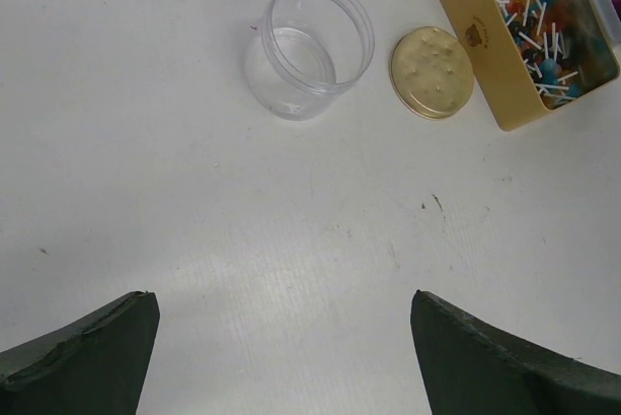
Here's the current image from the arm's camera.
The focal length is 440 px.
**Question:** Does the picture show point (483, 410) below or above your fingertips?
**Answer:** Below

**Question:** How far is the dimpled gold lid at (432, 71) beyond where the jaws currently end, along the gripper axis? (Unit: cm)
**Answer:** 29.0 centimeters

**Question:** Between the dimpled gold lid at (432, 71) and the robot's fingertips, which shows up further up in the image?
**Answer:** The dimpled gold lid at (432, 71)

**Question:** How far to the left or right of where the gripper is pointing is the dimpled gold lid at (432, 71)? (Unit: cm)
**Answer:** Right: 13.0 centimeters

